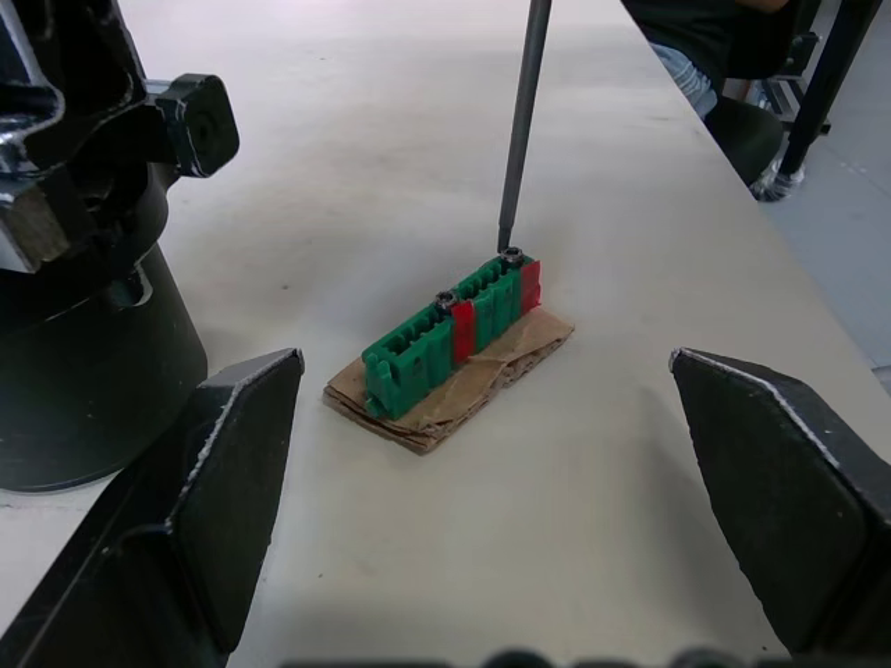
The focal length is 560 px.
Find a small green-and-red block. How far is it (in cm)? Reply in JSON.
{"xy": [412, 361], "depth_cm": 10.5}
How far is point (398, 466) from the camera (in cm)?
10.3
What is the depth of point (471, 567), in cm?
9.0
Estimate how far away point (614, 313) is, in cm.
13.5
